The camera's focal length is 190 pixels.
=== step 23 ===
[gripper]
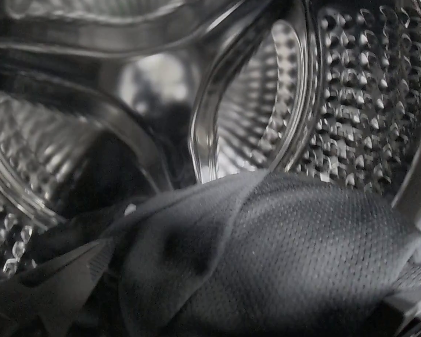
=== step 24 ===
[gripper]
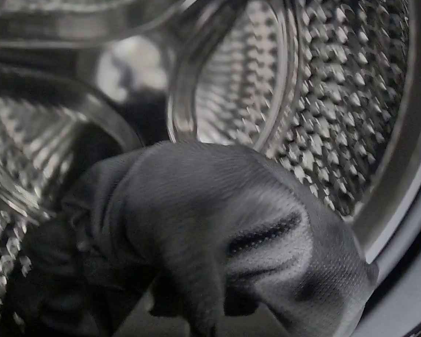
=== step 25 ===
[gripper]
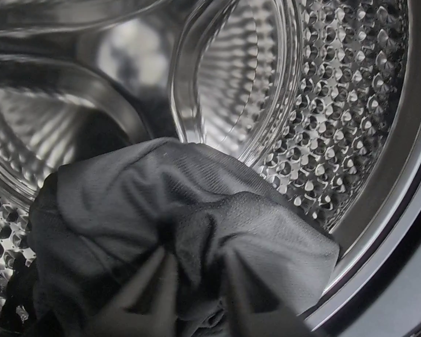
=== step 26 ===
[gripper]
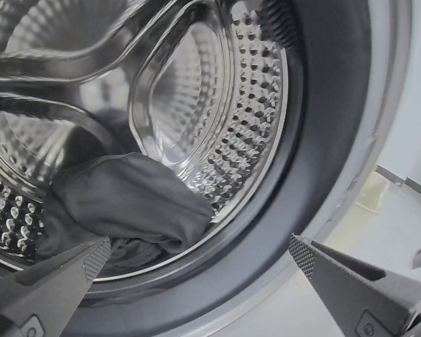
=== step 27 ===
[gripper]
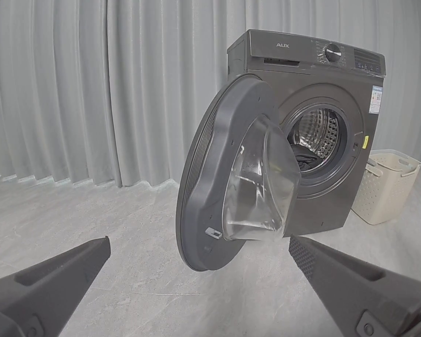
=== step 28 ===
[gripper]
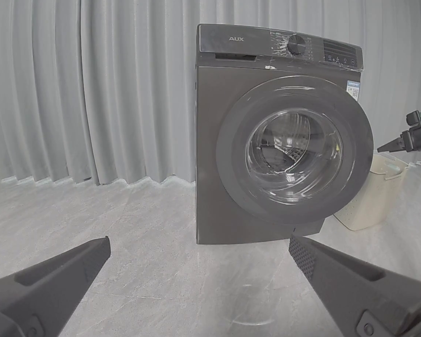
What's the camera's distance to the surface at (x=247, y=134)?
about 0.580 metres

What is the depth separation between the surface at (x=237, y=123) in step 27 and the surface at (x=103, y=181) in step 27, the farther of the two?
about 0.918 metres

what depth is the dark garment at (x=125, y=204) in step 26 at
about 0.196 metres

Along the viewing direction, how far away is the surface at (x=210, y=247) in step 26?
about 0.217 metres

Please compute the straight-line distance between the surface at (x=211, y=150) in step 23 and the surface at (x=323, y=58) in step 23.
about 0.196 metres

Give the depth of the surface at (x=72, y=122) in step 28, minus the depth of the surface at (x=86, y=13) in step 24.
0.851 metres

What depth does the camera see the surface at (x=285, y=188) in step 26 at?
about 0.178 metres

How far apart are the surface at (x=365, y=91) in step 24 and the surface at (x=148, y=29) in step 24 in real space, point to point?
about 0.232 metres

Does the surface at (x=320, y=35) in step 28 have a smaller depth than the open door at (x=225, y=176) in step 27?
no

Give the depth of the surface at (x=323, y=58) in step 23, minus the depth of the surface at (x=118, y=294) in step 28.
-0.376 metres

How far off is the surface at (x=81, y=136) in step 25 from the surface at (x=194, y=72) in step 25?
about 0.147 metres

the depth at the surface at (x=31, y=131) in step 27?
about 0.988 metres

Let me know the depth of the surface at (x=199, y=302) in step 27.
about 0.602 metres

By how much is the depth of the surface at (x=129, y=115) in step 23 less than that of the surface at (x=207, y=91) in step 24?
0.043 metres

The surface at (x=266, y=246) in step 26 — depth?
about 0.186 metres

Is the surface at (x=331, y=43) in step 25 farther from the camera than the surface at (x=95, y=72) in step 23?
yes

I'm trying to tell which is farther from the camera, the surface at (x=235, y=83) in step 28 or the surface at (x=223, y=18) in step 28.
the surface at (x=223, y=18) in step 28

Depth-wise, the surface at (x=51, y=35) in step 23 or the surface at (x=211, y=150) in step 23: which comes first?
the surface at (x=51, y=35) in step 23

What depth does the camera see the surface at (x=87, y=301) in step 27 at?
about 0.534 metres

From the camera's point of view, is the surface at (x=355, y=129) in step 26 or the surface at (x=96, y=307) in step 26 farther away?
the surface at (x=96, y=307) in step 26

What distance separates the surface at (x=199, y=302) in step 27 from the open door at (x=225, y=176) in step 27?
about 0.548 metres

